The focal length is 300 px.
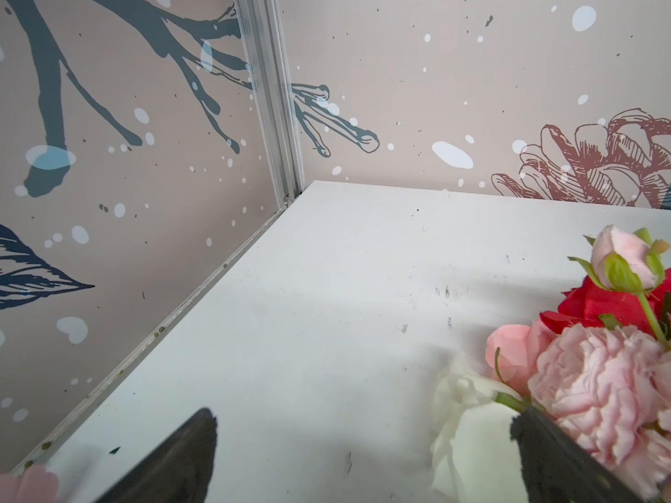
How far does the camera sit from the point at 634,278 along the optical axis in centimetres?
12.9

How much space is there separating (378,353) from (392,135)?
33.0 cm

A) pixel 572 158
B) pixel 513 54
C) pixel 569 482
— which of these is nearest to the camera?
pixel 569 482

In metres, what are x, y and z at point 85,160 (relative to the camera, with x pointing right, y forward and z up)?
(-0.210, 0.280, 0.072)

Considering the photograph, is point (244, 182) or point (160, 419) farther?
point (244, 182)

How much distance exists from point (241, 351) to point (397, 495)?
0.502 ft

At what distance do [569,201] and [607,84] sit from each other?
0.464 feet

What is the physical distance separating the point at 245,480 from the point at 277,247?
23.0cm

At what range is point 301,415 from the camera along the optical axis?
0.213m

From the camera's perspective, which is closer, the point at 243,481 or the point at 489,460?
the point at 489,460

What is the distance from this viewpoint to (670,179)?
0.355 meters

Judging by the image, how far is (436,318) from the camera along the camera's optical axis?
26.2 cm

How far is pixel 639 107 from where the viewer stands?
0.336 metres

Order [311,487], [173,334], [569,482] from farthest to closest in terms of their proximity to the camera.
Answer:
1. [173,334]
2. [311,487]
3. [569,482]

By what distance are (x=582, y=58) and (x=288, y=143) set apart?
0.413m

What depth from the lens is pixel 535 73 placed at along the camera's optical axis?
0.357 meters

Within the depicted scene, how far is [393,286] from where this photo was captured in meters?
0.301

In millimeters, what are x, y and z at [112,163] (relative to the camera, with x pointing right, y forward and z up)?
(-202, 299, 76)

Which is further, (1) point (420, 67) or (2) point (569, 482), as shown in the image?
(1) point (420, 67)

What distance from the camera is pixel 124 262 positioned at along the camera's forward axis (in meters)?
0.320

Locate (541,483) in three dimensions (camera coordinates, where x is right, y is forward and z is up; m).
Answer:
(0.056, 0.079, -0.059)

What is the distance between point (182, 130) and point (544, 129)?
0.454m

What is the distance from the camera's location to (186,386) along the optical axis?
0.242 m
